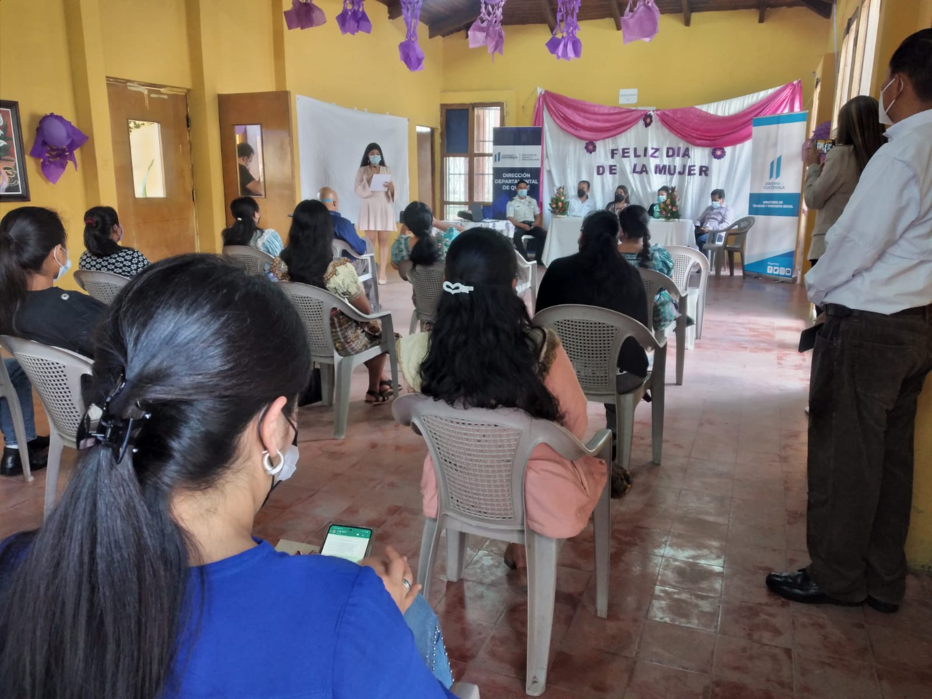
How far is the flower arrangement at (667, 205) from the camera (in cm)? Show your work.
Edge pixels: (671, 188), (671, 219)
True size: about 36.8 cm
Size in pixels = 219 - 188 = 31 px
Focal length: about 690 px
Depth = focal length * true size / size in pixels = 690 * 36.8 / 31 = 819.1 cm
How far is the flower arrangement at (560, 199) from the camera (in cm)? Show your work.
Edge pixels: (559, 186), (559, 215)
True size: about 36.4 cm
Size in pixels = 215 - 186 = 29 px
Depth = focal length * true size / size in pixels = 690 * 36.4 / 29 = 866.1 cm
